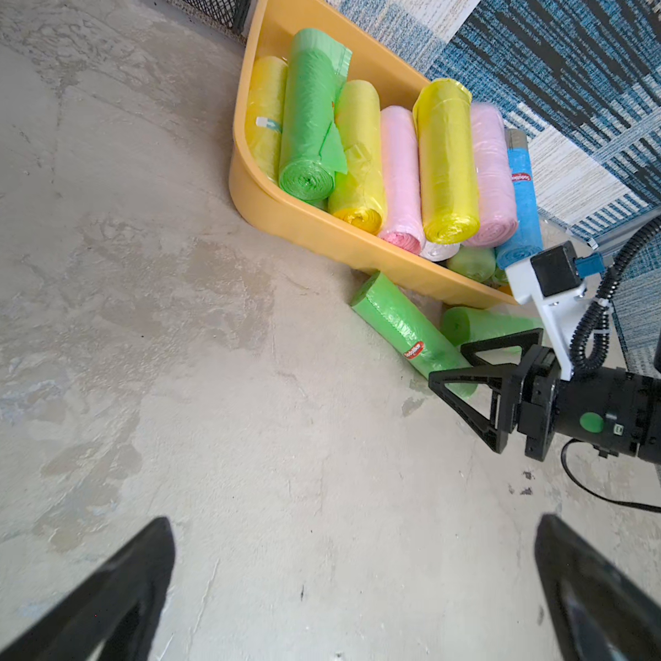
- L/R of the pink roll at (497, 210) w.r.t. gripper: right
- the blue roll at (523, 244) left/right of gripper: right
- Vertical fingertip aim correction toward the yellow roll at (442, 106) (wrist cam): up
